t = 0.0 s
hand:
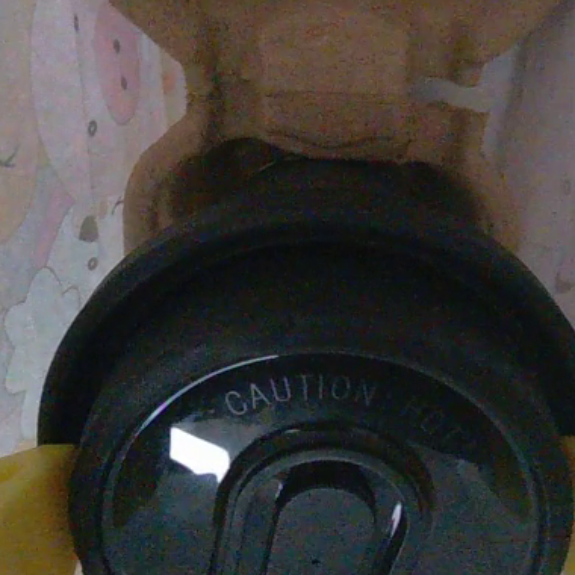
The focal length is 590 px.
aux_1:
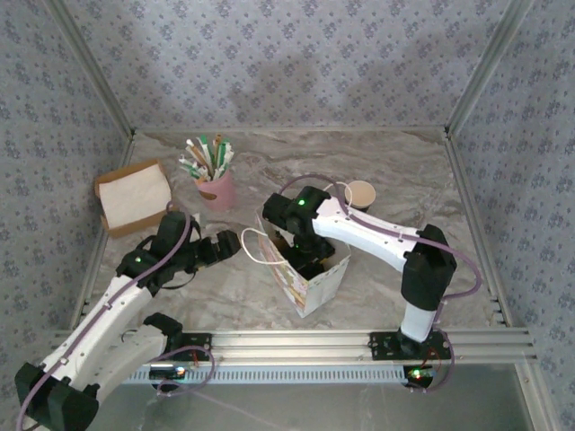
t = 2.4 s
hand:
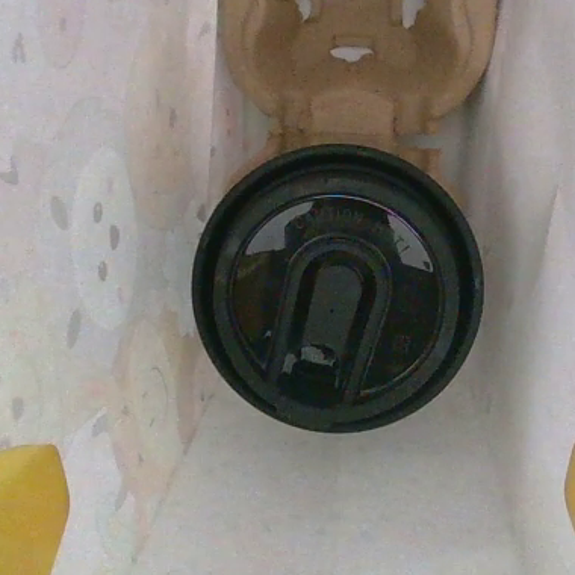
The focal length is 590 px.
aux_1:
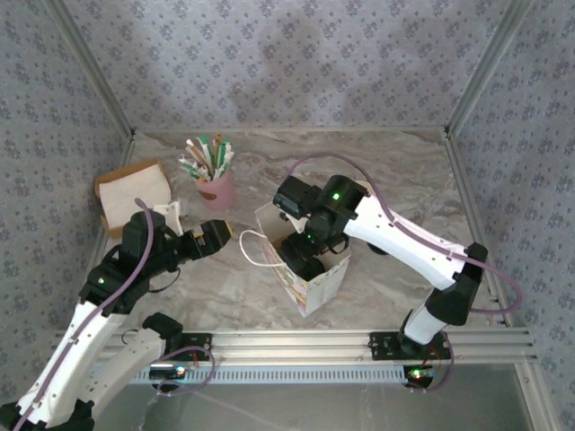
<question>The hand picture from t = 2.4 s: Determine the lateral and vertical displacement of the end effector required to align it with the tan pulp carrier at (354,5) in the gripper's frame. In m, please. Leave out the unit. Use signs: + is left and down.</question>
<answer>[-0.02, -0.06]</answer>
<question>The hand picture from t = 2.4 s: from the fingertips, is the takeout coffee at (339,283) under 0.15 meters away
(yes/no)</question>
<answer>yes</answer>
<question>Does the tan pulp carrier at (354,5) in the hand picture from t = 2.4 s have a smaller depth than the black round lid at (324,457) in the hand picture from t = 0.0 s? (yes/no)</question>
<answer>no</answer>
